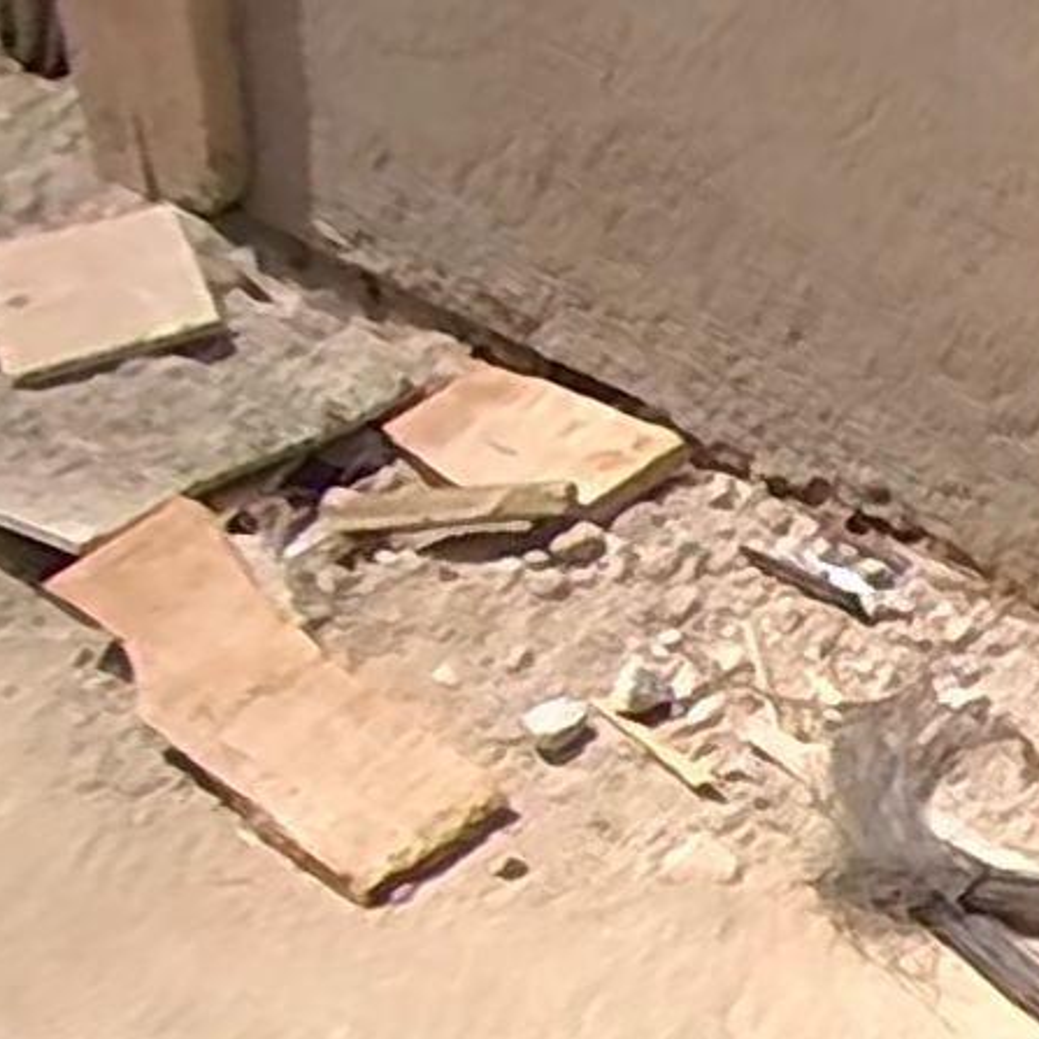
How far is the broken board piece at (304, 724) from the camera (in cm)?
86.8
